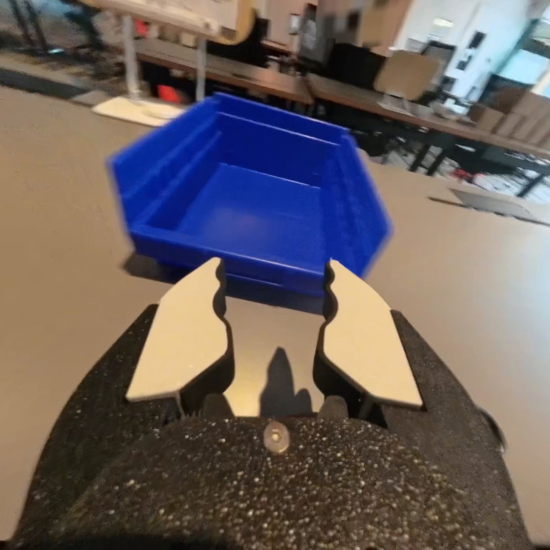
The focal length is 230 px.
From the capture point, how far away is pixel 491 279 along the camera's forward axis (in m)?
0.370

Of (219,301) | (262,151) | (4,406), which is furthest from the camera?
(262,151)

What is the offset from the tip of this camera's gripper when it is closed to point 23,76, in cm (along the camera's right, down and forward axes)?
(-54.3, -41.8, 35.6)

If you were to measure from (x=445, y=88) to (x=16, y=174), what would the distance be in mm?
6530

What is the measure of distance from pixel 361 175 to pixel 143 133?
1.390 feet

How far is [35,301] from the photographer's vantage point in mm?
188

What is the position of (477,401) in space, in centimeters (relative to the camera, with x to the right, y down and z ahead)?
(18.6, 11.6, 21.2)

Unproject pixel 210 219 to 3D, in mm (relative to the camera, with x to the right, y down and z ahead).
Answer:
(-84, -72, 299)

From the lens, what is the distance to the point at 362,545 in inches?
1.43

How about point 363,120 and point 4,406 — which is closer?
point 4,406

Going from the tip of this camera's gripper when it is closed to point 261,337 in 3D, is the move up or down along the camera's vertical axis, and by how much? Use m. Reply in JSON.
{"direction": "down", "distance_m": 0.068}

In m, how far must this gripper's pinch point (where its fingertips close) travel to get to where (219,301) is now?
0.054

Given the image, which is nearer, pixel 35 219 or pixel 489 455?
pixel 489 455

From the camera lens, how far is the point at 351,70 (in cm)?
194.8

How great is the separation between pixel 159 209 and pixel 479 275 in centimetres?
46.5

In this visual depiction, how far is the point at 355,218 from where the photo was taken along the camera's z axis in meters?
0.235

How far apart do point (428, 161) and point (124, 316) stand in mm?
4655

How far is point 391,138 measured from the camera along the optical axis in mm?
1983

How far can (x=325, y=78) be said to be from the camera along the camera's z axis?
1854 mm

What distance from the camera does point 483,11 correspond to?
16.120ft

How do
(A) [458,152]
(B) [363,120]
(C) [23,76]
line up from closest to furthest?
1. (C) [23,76]
2. (B) [363,120]
3. (A) [458,152]

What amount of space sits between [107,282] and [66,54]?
219.23 inches

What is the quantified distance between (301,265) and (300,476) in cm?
16.2

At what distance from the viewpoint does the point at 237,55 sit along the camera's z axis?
2.440 m

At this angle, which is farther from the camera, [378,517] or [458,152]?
[458,152]

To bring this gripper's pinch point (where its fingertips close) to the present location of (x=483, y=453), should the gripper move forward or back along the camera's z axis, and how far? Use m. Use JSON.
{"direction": "back", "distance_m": 0.093}

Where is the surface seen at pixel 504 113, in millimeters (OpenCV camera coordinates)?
(1782, -1257, 1791)
